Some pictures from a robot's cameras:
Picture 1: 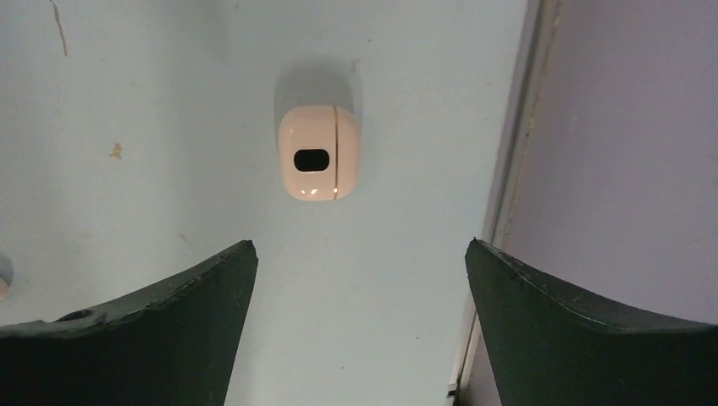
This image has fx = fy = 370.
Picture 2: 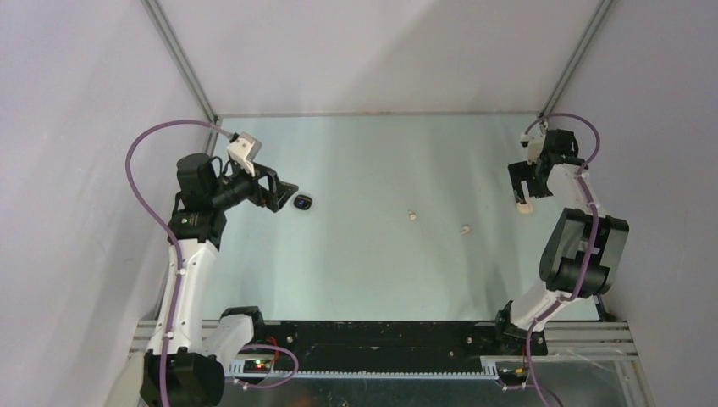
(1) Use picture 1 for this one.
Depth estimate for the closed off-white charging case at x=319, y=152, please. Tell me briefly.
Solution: From the lens, the closed off-white charging case at x=319, y=152 is about 19.3 centimeters away.
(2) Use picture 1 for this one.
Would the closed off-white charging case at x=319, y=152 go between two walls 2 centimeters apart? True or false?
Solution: False
